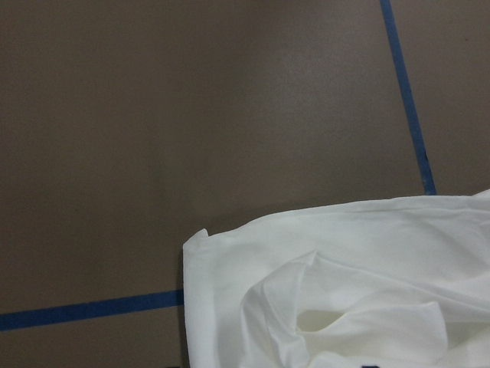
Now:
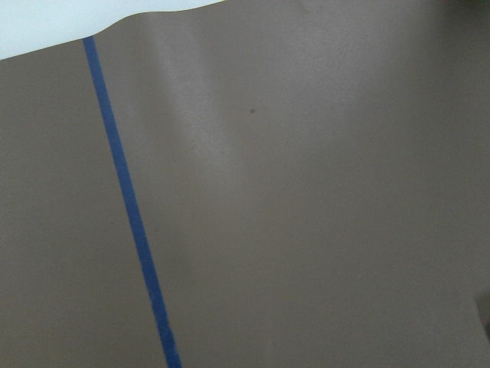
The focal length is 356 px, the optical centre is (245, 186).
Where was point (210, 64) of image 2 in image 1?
out of view
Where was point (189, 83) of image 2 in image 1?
out of view
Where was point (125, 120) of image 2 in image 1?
out of view
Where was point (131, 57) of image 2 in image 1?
out of view
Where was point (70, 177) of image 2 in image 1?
out of view
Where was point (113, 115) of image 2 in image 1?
out of view
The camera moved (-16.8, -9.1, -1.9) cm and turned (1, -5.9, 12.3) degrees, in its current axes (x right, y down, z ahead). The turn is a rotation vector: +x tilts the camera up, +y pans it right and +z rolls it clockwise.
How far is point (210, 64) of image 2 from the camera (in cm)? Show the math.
In image 1: out of view, so can't triangulate
Estimated depth: about 32.7 cm
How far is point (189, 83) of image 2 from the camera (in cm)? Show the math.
In image 1: out of view, so can't triangulate
Estimated depth: about 32.3 cm
